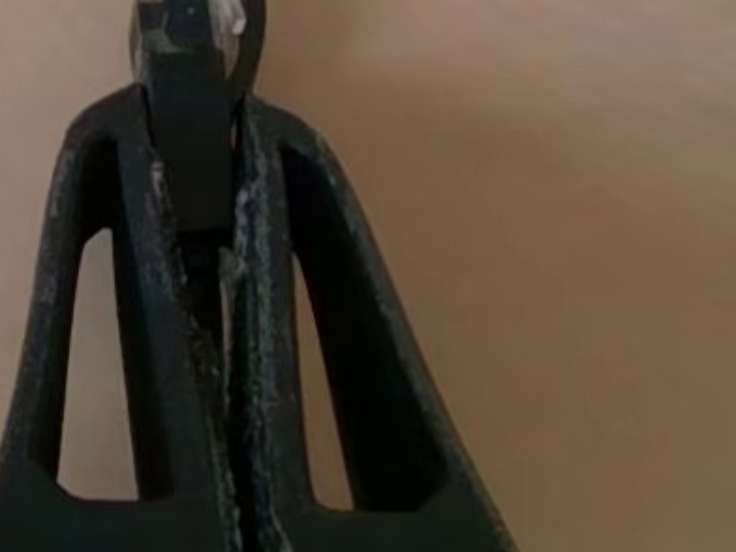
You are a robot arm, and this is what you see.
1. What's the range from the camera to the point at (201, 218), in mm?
Roughly 113 millimeters.
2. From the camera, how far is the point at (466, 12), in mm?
Roughly 159 millimeters.
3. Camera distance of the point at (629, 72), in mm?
Roughly 165 millimeters.
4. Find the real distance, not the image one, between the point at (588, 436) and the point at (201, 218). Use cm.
Roughly 5.3 centimeters.
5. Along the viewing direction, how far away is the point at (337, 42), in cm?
Roughly 15.2 centimeters.
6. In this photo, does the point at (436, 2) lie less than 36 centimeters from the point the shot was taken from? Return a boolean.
True
